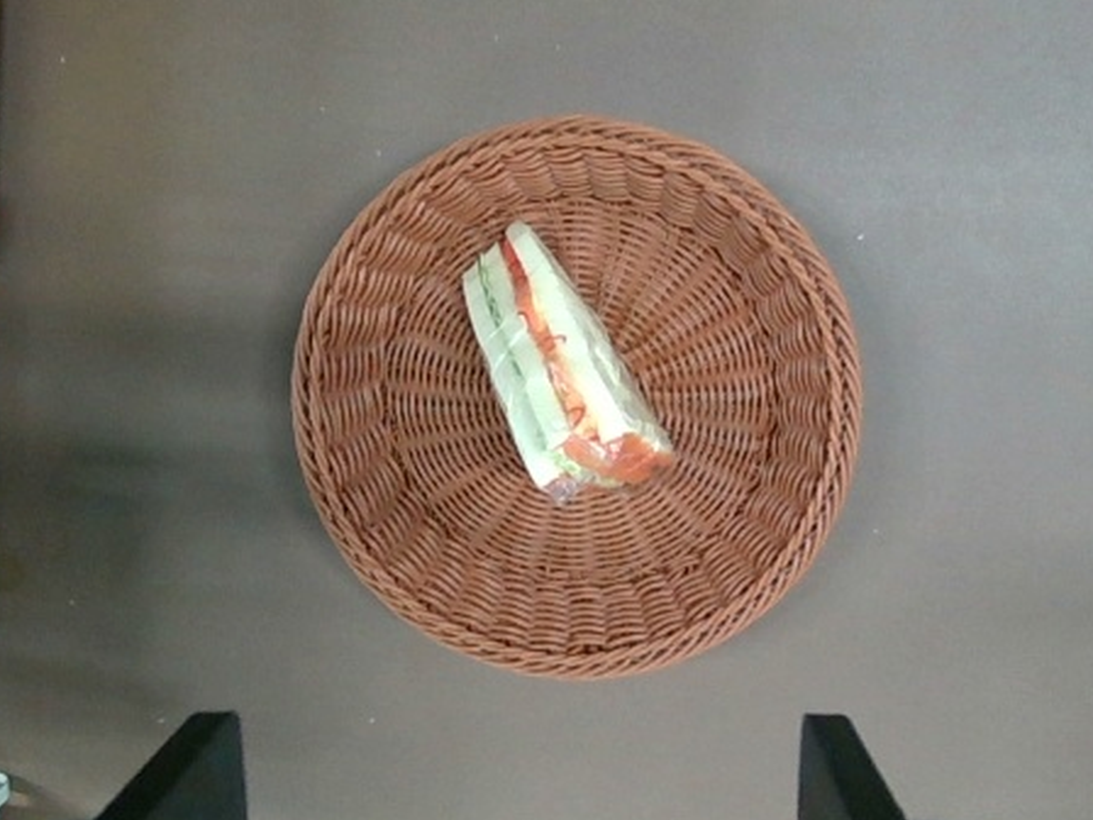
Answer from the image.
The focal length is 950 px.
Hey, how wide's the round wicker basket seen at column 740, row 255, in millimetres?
293 mm

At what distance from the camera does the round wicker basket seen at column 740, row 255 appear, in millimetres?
495 mm

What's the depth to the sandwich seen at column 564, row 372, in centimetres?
43.3 cm

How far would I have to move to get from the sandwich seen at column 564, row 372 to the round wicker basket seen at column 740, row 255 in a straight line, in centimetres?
12.7 cm

